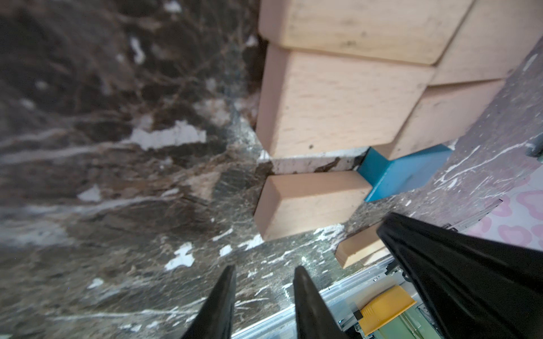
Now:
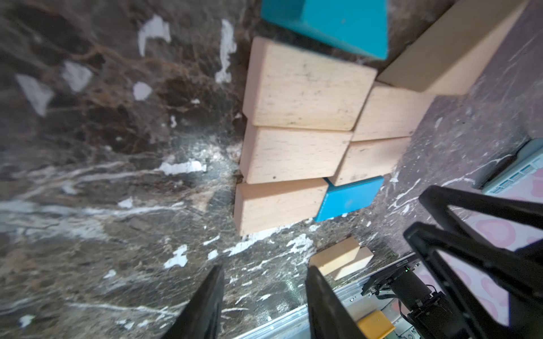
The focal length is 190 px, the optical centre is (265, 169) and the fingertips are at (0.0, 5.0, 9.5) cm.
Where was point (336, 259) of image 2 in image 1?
[370, 245]
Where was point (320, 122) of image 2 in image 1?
[394, 44]
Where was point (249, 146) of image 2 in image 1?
[272, 94]
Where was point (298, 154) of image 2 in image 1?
[350, 107]
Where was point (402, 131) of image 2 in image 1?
[500, 69]
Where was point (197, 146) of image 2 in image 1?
[186, 99]
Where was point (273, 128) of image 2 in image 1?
[316, 55]
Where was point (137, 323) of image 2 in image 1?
[145, 325]
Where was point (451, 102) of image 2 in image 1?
out of view
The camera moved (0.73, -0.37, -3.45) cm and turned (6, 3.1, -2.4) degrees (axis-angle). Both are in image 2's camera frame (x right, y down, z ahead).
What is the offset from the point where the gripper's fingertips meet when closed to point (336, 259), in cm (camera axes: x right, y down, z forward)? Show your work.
Match in image 1: (370, 245)
Lens distortion: small
With the camera's turn undone = (370, 245) rotated by (-6, -3.1, 2.4) degrees = (358, 271)
Disparity in x = 358 - 336 = 22 px
Pixels from centre = 358 - 265 = 93 px
Depth = (focal length * move right - pixels from centre * move ahead) / disparity = (190 * 0.73 - 93 * (-3.45)) / 22 = (138.7 - (-320.85)) / 22 = 459.55 / 22 = 20.9 cm
Right of the camera ≈ 7.9 cm
Down from the camera ≈ 9.3 cm
From the fingertips = (right, down, depth) - fingertips = (7.9, 9.3, 20.9) - (0.0, 5.0, 9.5) = (7.9, 4.3, 11.4) cm
Between the fingers? no
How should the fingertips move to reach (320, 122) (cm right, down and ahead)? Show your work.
Match in image 1: (394, 44)
Lens distortion: small
With the camera's turn undone = (394, 44) rotated by (-6, -3.1, 2.4) degrees = (377, 79)
Disparity in x = 377 - 320 = 57 px
Pixels from centre = 377 - 265 = 112 px
Depth = (focal length * move right - pixels from centre * move ahead) / disparity = (190 * 0.73 - 112 * (-3.45)) / 57 = (138.7 - (-386.4)) / 57 = 525.1 / 57 = 9.2 cm
Right of the camera = (x - centre x) * depth / focal length = (320 - 265) * 9.2 / 190 = 2.7 cm
Down from the camera = (y - centre y) * depth / focal length = (122 - 169) * 9.2 / 190 = -2.3 cm
From the fingertips = (right, down, depth) - fingertips = (2.7, -2.3, 9.2) - (0.0, 5.0, 9.5) = (2.7, -7.3, -0.3) cm
Between the fingers? no
